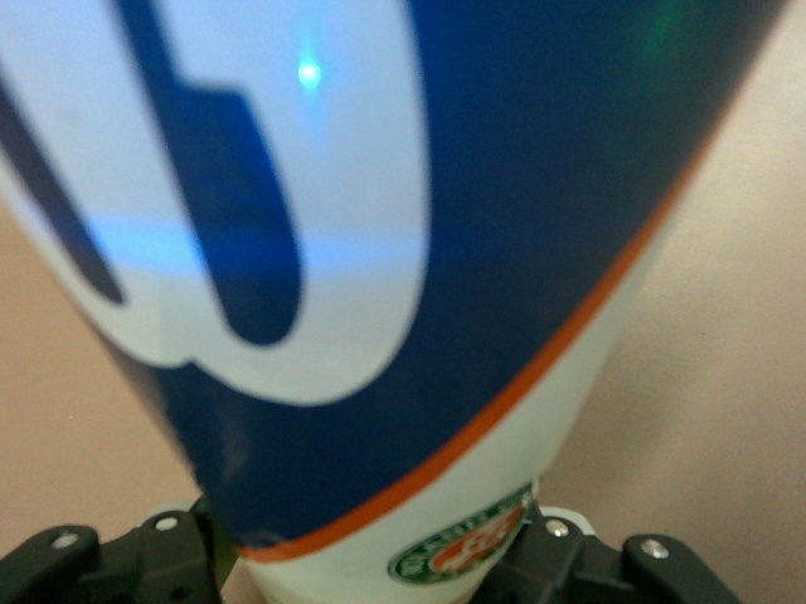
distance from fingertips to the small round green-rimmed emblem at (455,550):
4in
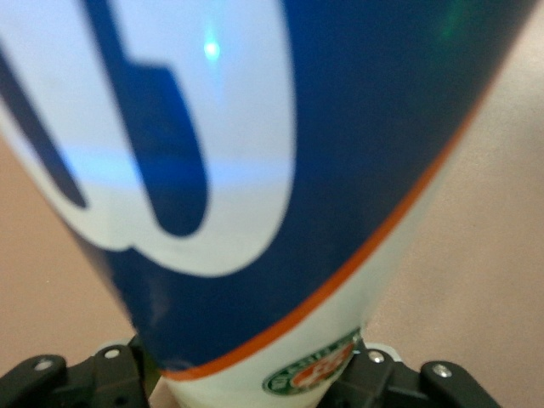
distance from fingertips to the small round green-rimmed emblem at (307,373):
3in
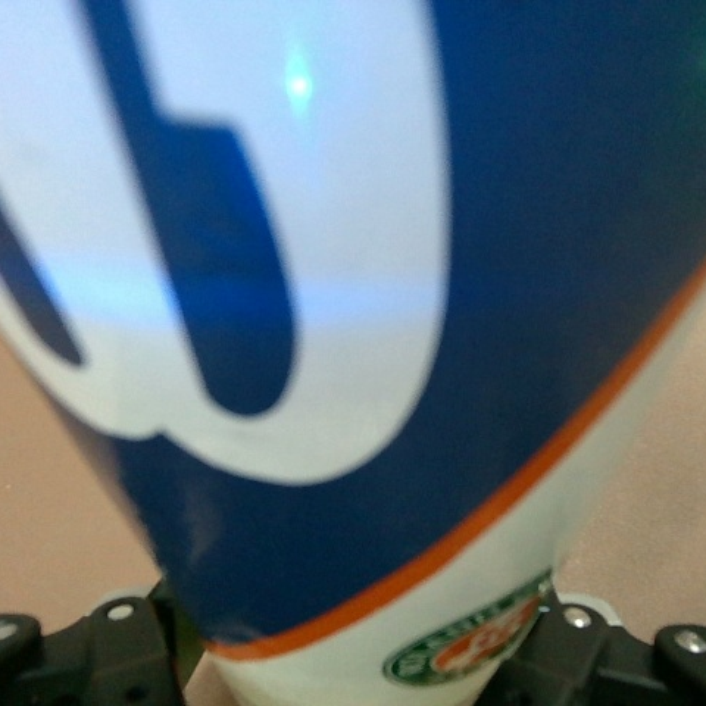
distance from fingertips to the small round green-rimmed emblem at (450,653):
3in
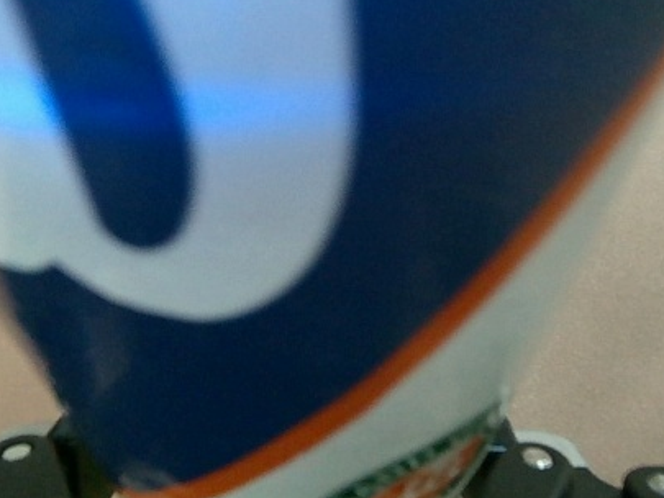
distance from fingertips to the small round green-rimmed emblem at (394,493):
4in
